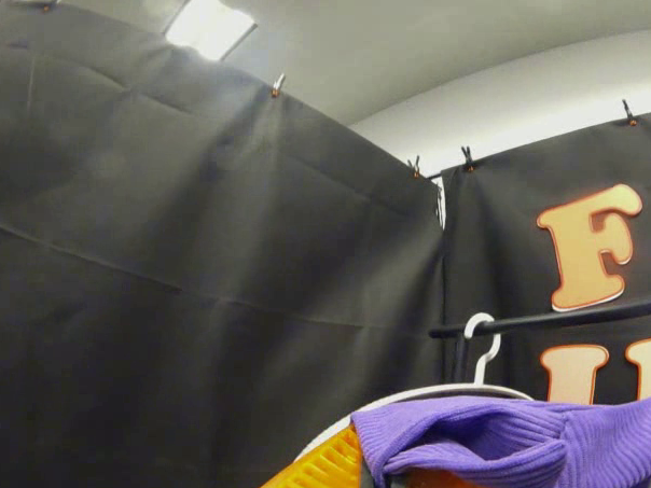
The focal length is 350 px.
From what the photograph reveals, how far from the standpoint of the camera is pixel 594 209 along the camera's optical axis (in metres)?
0.643

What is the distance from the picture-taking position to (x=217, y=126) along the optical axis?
76.9 centimetres

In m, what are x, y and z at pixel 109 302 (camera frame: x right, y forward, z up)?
(-0.375, 0.498, -0.105)

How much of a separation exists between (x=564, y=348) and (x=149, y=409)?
823 mm

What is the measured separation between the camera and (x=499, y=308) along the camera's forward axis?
76.3 centimetres

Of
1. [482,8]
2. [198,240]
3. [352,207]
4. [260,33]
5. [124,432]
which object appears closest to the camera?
[124,432]

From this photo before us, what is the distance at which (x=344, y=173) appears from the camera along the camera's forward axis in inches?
37.12

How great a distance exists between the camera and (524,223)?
81.1 centimetres

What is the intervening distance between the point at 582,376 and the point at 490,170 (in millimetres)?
778

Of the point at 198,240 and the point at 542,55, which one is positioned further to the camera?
the point at 542,55

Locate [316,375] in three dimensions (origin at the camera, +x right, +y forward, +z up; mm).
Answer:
(-27, 646, -297)

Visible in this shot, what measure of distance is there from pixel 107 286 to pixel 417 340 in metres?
0.717

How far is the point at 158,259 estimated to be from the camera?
580mm

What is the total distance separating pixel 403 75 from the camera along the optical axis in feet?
8.137

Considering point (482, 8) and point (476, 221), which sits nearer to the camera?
point (476, 221)

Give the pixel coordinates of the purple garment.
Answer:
(562, 447)

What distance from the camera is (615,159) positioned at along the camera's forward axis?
2.101 ft

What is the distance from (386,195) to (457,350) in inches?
27.48
